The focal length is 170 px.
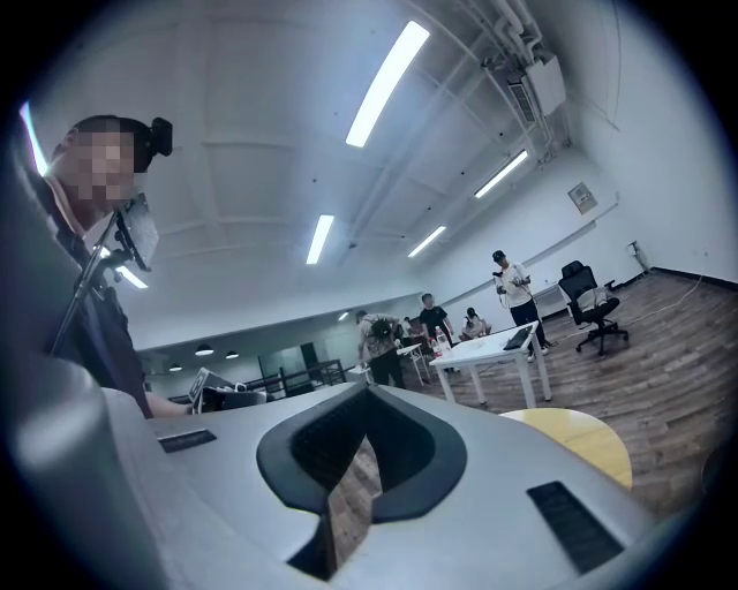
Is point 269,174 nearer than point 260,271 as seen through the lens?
Yes

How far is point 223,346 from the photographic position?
720.5 centimetres

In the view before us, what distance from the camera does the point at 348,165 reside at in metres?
2.67

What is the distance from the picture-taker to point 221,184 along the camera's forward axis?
2.16m

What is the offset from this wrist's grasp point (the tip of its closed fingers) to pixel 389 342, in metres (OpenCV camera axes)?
(0.391, 0.796, 2.828)

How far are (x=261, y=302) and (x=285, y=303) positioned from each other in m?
0.62

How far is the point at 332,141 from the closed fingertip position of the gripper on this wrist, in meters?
3.20

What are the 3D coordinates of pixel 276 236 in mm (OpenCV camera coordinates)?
(-2157, -1357, 3775)

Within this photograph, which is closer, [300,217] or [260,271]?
[300,217]

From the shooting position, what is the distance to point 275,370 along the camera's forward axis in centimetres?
830.7

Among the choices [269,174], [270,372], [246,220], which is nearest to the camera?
[269,174]

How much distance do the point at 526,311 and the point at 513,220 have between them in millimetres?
2902

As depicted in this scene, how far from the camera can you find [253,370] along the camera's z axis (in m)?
7.70

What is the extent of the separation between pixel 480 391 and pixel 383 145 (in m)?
3.97

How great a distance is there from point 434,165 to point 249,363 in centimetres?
1079.2

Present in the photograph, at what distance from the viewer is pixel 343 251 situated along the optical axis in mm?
5016

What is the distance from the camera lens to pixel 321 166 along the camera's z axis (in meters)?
2.55

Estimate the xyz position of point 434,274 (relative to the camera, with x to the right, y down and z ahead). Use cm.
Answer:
(256.6, -72.2, 639.1)

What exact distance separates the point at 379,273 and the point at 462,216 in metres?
3.19

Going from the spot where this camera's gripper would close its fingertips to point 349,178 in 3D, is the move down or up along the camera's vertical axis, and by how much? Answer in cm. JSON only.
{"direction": "up", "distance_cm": 222.8}

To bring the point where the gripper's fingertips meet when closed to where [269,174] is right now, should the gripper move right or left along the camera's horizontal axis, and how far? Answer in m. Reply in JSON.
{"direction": "left", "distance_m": 1.632}

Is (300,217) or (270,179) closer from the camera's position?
(270,179)

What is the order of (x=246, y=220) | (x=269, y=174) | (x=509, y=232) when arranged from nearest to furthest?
(x=269, y=174)
(x=246, y=220)
(x=509, y=232)

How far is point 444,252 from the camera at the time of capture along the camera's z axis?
580.1cm

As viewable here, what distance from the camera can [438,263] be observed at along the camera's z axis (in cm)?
611.1

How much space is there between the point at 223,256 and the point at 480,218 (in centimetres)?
728.6

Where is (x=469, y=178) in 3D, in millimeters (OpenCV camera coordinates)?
(2295, -2583, 3138)
